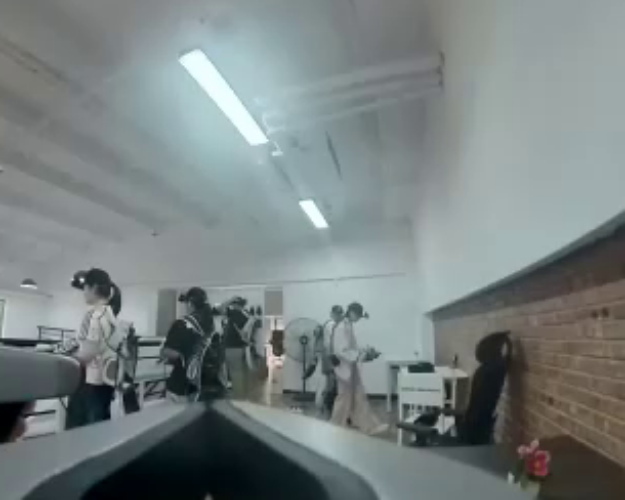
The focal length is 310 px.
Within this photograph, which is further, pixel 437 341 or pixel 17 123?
pixel 437 341

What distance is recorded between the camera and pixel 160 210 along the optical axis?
4583 mm

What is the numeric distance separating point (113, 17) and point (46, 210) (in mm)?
4005

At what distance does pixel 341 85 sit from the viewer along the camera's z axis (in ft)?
6.594

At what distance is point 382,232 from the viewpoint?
5494 mm

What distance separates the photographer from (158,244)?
5.332 metres

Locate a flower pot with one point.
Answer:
(537, 462)

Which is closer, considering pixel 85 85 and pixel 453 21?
pixel 453 21

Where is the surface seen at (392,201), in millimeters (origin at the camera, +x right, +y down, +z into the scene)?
(1213, -715, 4803)

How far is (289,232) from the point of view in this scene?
5.693m

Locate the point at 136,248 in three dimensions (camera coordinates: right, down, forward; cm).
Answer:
(-333.0, -2.6, 522.9)

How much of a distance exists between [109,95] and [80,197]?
2292 mm

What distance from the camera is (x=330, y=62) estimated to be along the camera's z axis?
7.382 ft

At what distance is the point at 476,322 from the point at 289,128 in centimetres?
217.6

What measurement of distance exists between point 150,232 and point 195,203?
4.134 ft

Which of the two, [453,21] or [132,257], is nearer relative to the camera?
[453,21]

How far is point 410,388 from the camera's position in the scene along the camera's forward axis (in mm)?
2381

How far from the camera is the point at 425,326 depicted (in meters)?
4.941
